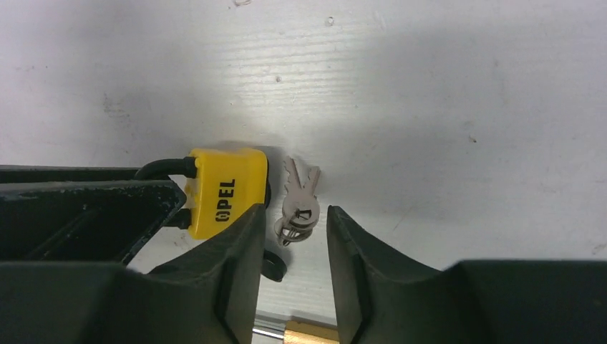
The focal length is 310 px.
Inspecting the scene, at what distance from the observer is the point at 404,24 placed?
146 mm

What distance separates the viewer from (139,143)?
193mm

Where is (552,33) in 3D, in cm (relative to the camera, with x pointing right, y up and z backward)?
(11.1, 6.1, -13.5)

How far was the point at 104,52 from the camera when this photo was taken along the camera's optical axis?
0.181m

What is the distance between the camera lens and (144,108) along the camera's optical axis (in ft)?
0.610

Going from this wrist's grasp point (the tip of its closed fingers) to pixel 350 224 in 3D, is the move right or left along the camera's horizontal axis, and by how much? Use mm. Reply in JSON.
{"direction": "right", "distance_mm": 21}

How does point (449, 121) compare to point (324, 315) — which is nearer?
point (449, 121)

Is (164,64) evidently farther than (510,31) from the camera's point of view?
Yes

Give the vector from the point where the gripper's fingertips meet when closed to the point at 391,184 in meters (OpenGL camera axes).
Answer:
(0.052, 0.011, -0.019)

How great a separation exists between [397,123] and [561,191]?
0.286 ft

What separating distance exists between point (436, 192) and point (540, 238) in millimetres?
58

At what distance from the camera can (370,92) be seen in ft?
0.517

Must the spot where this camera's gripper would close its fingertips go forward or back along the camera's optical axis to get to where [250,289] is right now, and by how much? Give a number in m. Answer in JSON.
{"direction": "back", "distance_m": 0.045}

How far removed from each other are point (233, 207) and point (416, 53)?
0.119m

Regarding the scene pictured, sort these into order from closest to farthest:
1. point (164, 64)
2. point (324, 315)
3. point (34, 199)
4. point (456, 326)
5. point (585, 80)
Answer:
point (456, 326) → point (34, 199) → point (585, 80) → point (164, 64) → point (324, 315)

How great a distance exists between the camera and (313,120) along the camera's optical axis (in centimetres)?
16.7

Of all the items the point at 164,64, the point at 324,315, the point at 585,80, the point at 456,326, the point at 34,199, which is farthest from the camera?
the point at 324,315

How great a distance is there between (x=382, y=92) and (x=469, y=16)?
0.162ft

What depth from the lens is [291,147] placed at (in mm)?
174

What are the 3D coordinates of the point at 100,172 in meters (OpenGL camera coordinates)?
(-0.090, 0.000, -0.138)

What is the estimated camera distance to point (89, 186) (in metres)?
0.114

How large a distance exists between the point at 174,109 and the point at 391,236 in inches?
5.75

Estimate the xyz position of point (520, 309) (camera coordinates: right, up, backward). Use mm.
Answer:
(22, -14, -31)

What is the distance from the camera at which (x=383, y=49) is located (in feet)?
0.494

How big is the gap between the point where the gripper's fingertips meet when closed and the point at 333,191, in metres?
0.035

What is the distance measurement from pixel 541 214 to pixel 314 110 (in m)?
0.128
